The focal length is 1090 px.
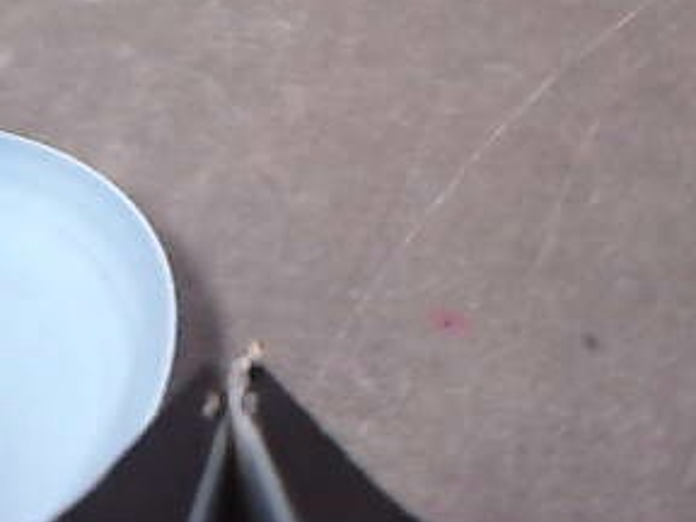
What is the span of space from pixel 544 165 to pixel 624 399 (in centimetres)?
9.9

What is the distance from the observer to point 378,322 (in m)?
0.306

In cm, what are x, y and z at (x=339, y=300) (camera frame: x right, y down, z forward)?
(-0.3, 1.1, 31.3)

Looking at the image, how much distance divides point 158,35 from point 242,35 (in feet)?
0.112

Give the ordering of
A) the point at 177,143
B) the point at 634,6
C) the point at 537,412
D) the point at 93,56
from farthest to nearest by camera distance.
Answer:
the point at 634,6
the point at 93,56
the point at 177,143
the point at 537,412

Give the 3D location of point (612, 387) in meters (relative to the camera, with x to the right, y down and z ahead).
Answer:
(0.067, 0.032, 0.289)

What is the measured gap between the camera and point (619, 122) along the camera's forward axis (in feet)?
1.242

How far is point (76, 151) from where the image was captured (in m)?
0.367

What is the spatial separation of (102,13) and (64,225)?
0.505 ft

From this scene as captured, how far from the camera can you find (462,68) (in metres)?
0.405

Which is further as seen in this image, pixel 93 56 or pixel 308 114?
pixel 93 56

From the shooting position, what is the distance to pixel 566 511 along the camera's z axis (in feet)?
0.856

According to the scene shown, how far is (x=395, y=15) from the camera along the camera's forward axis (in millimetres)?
437

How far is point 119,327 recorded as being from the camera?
0.292m

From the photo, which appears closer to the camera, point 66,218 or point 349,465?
point 349,465

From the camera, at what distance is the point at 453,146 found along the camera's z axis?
1.211ft

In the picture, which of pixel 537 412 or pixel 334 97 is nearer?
pixel 537 412

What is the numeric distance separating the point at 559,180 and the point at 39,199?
16.4 cm

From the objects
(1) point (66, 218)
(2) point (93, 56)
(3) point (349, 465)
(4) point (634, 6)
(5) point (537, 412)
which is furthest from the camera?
(4) point (634, 6)

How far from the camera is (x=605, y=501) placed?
10.38 inches

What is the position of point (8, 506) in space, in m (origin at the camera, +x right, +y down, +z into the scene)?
(-0.080, 0.058, 0.255)

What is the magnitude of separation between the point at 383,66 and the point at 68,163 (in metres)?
0.138
